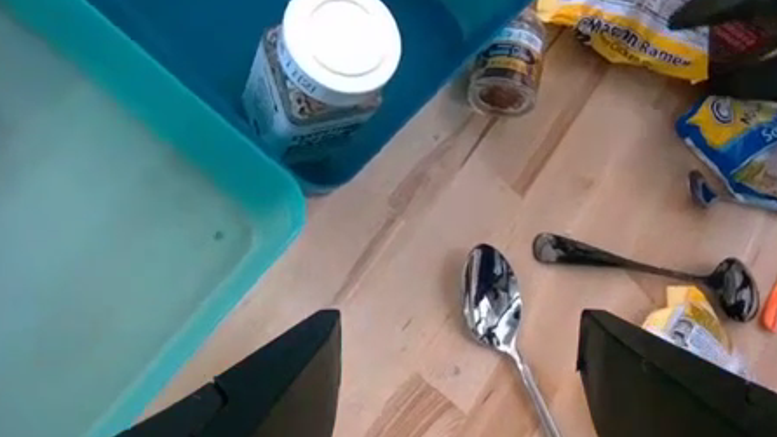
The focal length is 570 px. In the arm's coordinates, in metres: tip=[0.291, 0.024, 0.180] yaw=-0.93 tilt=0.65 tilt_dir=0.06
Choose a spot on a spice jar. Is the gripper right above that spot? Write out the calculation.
Spice jar: pixel (330, 54)
Going straight down, the gripper lands at: (286, 337)
Offset right in the picture ≈ -0.008 m (measured parallel to the ground, though from here the point appears right of the landing spot)
Offset up in the picture ≈ 0.100 m
Picture right, in the arm's axes = (cos(yaw), sin(yaw)) = (cos(-0.93), sin(-0.93)) = (0.598, -0.802)
Picture up, in the arm's axes = (-sin(yaw), cos(yaw)) = (0.802, 0.598)
Move = offset right × picture right + offset up × picture up = -0.008 × (0.598, -0.802) + 0.100 × (0.802, 0.598) = (0.075, 0.066) m
Goal = tip + move = (0.291, 0.024) + (0.075, 0.066) = (0.366, 0.090) m
Distance to move = √(0.075² + 0.066²) = 0.100 m
Lined up (within 0.02 m)? 0.100 ≥ 0.02, so no
